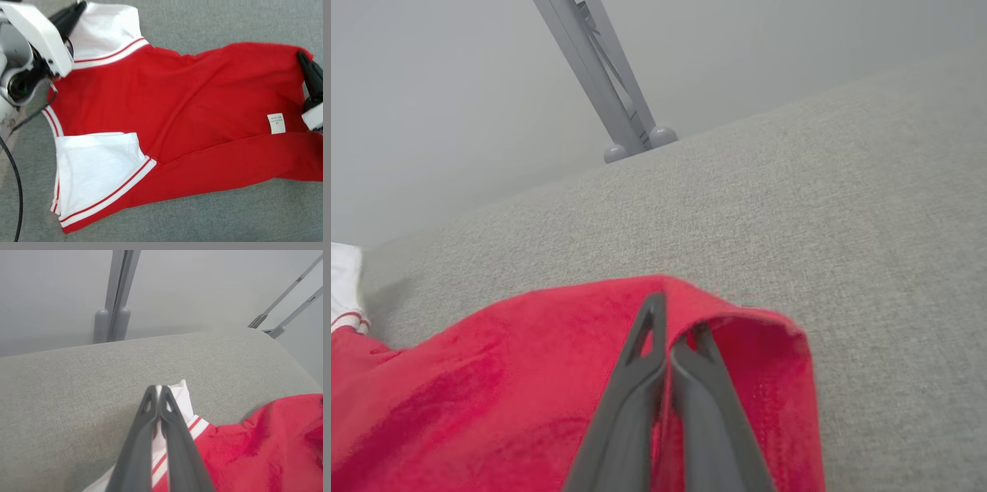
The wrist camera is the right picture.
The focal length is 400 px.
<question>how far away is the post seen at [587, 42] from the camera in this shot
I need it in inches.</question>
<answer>Around 19.4 inches</answer>
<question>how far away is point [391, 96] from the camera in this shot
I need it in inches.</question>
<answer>Around 21.1 inches</answer>
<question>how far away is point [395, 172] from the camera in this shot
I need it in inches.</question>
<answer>Around 24.7 inches</answer>
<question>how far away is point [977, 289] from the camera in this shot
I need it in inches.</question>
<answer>Around 5.5 inches</answer>
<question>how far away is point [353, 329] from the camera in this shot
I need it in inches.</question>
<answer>Around 9.3 inches</answer>
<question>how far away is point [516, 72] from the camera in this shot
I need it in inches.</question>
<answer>Around 20.4 inches</answer>
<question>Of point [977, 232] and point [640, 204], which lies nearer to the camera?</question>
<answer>Point [977, 232]</answer>
